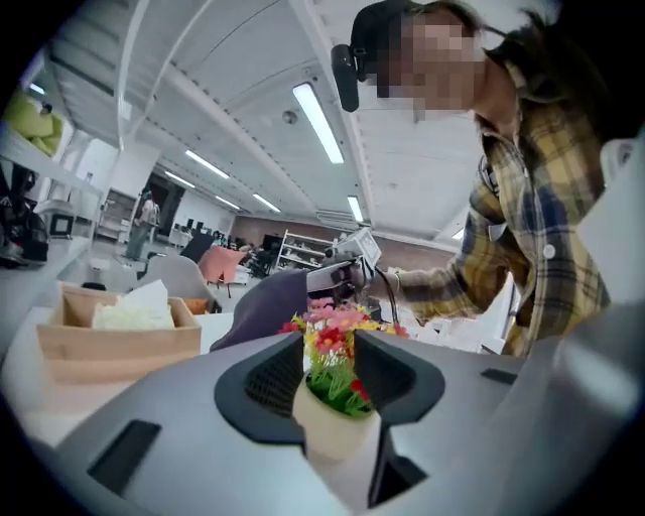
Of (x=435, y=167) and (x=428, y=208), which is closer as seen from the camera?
(x=435, y=167)

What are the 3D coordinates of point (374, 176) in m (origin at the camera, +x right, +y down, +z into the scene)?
(0.946, -1.537, 2.653)

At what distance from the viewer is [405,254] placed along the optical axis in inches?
175.96

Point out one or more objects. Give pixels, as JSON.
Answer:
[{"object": "cream flower pot", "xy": [334, 429]}]

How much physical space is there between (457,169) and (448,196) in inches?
29.39

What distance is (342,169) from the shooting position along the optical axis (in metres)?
2.740

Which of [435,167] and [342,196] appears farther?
[342,196]

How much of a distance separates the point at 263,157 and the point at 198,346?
346.6 cm

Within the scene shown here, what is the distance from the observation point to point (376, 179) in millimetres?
2729

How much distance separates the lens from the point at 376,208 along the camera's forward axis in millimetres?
3841

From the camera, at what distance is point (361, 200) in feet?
12.082

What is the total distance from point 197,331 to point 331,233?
4958mm

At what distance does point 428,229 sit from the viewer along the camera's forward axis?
392.3 centimetres

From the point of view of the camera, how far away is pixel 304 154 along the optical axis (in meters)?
2.558

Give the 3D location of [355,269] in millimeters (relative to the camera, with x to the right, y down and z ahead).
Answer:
(53, 22, 263)

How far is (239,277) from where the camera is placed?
347.2cm

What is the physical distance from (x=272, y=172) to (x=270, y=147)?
2.165ft
